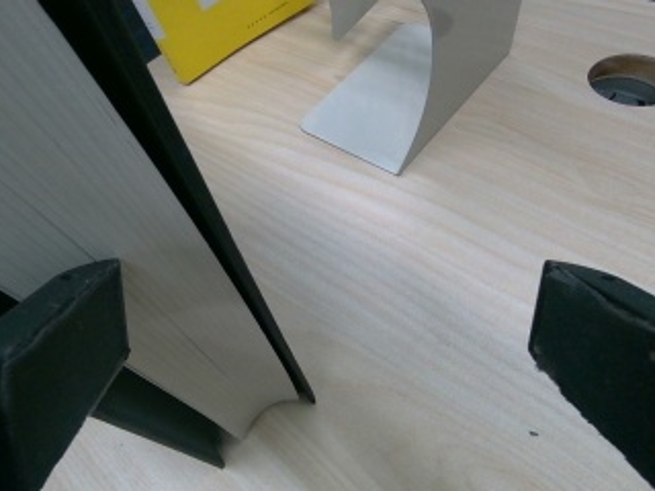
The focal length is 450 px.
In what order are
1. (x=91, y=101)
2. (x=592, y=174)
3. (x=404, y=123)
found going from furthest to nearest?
1. (x=404, y=123)
2. (x=592, y=174)
3. (x=91, y=101)

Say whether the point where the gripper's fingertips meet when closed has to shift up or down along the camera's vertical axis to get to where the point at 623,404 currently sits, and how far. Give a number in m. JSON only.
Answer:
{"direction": "down", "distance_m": 0.019}

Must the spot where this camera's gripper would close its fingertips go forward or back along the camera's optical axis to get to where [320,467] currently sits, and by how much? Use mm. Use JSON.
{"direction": "forward", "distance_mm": 79}

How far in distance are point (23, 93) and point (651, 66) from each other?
36.3 centimetres

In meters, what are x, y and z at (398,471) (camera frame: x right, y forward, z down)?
(0.029, 0.188, 0.094)

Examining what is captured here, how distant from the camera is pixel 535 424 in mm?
193

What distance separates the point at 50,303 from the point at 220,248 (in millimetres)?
41

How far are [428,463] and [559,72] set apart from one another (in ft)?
0.85

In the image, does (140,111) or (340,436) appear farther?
(340,436)

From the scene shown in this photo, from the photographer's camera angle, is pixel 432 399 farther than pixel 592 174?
No

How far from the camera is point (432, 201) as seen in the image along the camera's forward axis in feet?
0.85

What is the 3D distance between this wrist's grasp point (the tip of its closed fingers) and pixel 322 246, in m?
0.14

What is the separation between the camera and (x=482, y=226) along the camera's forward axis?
0.25 m

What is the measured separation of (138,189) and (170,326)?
0.143ft

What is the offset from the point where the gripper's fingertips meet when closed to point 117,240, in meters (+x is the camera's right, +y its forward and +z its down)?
(-0.039, -0.030, -0.007)

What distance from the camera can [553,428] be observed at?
0.19 metres

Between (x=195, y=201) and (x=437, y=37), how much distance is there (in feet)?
0.59

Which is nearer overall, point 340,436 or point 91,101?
point 91,101

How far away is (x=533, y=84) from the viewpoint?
302 mm

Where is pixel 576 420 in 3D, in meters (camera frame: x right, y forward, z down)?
(0.102, 0.193, 0.072)

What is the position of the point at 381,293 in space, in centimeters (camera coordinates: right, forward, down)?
(2.7, 23.3, 2.5)

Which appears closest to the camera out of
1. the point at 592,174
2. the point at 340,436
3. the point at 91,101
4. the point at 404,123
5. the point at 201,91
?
the point at 91,101

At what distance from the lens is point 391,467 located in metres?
0.19

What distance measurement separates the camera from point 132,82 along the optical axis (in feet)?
0.22

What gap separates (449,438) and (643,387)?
0.451 ft

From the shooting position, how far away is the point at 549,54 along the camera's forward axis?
316 mm

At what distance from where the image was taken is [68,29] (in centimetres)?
5.9
